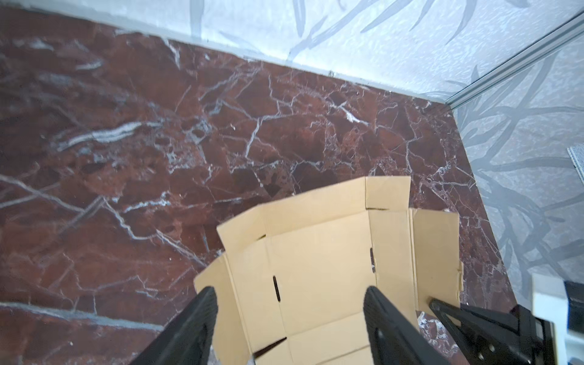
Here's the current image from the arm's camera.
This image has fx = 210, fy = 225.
the box seen at (339, 238) range from camera ... 28.9 cm
the box seen at (339, 238) L/R of the jaws ... right
